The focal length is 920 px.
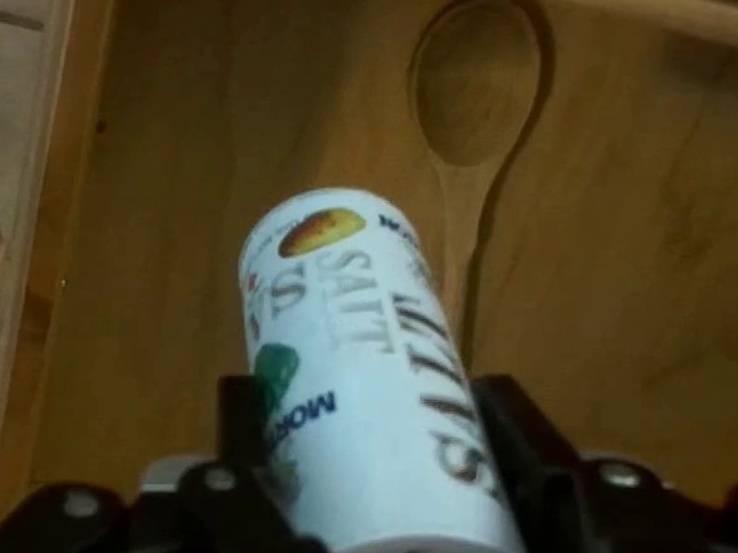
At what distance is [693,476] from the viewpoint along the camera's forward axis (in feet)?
1.886

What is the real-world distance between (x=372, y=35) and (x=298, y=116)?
0.156 ft

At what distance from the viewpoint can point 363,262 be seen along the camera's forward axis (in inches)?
7.31

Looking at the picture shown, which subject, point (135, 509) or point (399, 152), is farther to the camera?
point (399, 152)

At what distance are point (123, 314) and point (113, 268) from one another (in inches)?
1.09

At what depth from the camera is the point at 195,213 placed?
440 millimetres

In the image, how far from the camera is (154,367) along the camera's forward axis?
0.479 m

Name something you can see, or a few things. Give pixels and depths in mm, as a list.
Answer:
- white bottle (369, 365): 163 mm
- drawer (162, 270): 452 mm

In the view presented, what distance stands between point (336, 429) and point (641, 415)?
1.394ft

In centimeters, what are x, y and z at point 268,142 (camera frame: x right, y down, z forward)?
(-4.7, -6.2, 43.0)

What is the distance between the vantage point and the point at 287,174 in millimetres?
439

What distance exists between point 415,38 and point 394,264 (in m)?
0.252

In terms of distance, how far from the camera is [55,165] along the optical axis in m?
0.270

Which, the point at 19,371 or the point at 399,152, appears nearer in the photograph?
the point at 19,371

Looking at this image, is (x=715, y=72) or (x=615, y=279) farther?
(x=615, y=279)

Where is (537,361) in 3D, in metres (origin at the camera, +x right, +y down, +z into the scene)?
(0.088, 0.046, 0.516)

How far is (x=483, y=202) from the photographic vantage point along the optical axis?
0.453 meters

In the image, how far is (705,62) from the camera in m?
0.451
